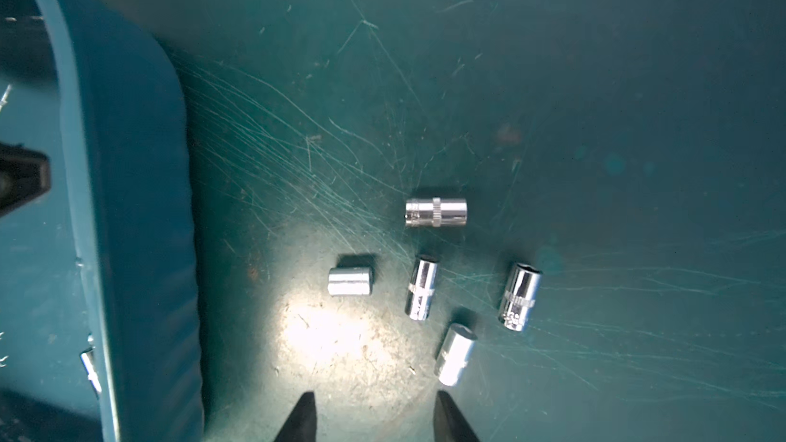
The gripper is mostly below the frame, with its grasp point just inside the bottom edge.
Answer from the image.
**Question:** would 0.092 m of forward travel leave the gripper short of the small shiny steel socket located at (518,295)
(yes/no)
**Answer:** No.

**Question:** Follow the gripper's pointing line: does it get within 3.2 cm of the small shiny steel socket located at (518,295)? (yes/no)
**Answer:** No.

